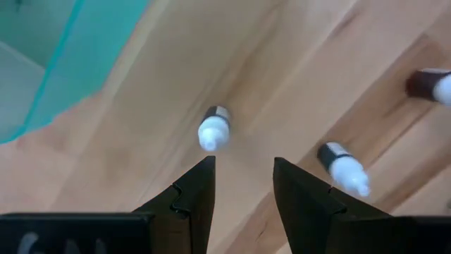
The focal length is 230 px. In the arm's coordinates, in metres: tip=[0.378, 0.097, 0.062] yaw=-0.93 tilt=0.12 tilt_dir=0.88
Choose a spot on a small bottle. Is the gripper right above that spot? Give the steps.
Small bottle: at (213, 130)
Where the gripper would land: (243, 136)
Gap right in the picture: about -0.018 m
Gap up in the picture: about 0.015 m
Picture right, in the arm's axes = (cos(yaw), sin(yaw)) = (cos(-0.93), sin(-0.93)) = (0.598, -0.802)
Picture up, in the arm's axes = (-sin(yaw), cos(yaw)) = (0.802, 0.598)
Move = gap right * picture right + gap up * picture up = -0.018 * (0.598, -0.802) + 0.015 * (0.802, 0.598) = (0.001, 0.023) m
Target = tip + move = (0.378, 0.097) + (0.001, 0.023) = (0.379, 0.120) m
Distance to move = sqrt(0.001^2 + 0.023^2) = 0.023 m
Lined up (within 0.02 m)? 0.023 >= 0.02, so no
